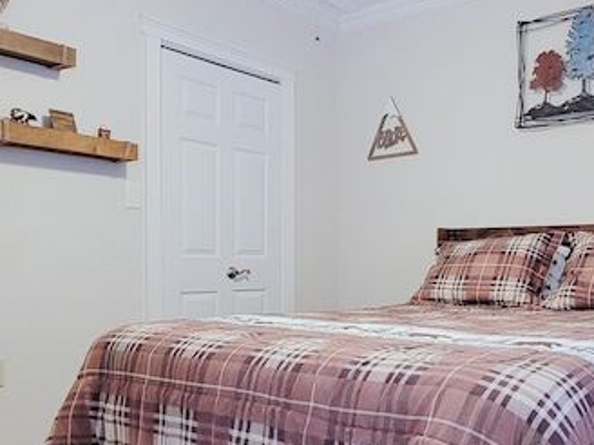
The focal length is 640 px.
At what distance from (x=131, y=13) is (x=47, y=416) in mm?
1860

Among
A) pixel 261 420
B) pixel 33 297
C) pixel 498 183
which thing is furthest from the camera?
pixel 498 183

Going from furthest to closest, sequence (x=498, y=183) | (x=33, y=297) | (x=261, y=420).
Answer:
1. (x=498, y=183)
2. (x=33, y=297)
3. (x=261, y=420)

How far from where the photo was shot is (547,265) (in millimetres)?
2843

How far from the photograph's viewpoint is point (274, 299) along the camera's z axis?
384 cm

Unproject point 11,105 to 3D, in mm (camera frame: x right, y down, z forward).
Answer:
(-1113, -460, 2824)

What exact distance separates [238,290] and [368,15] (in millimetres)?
1923

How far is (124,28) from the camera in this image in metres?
3.22

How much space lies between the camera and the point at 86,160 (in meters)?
3.04

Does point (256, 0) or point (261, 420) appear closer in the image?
point (261, 420)

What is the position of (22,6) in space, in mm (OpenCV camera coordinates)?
(-1084, -870, 2876)

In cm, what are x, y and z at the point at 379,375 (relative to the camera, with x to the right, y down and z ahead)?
(17, 31, 127)

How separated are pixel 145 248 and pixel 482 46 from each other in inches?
83.1

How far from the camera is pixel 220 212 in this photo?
11.8 feet

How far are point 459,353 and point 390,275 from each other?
2.62m

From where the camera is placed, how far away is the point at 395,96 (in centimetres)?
396

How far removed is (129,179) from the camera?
3.19 m

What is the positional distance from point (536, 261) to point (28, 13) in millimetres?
2409

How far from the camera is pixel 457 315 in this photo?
2.40m

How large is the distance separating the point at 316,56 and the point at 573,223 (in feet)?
6.50

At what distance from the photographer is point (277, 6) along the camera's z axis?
12.9 feet

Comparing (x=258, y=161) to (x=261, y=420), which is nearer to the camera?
(x=261, y=420)
